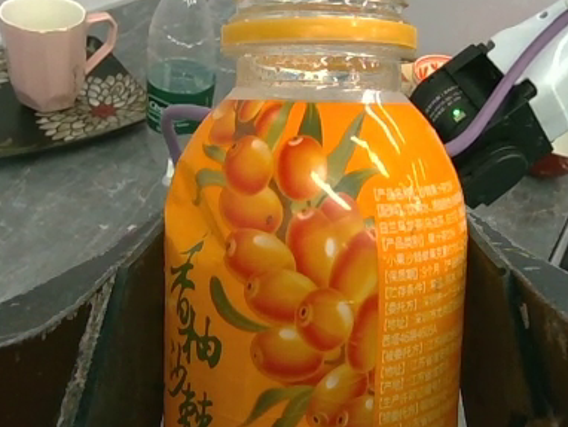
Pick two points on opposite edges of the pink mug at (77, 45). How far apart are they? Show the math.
Physical span ≈ 11.9 cm
Edge pixels: (6, 59), (117, 38)
Apparent span = √((117 − 6)² + (59 − 38)²) = 113 px
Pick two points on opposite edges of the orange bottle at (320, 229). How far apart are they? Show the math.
Physical span ≈ 5.7 cm
Edge pixels: (167, 227), (466, 232)
Apparent span = √((466 − 167)² + (232 − 227)²) = 299 px
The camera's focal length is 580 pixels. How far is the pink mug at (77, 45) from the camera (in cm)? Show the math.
Depth = focal length × physical span / apparent span = 580 × 11.9 / 113 = 61.1 cm
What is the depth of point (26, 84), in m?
0.617
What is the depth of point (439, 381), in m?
0.105
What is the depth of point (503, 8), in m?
0.832
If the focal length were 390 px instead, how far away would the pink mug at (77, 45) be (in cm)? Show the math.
Depth = focal length × physical span / apparent span = 390 × 11.9 / 113 = 41.1 cm
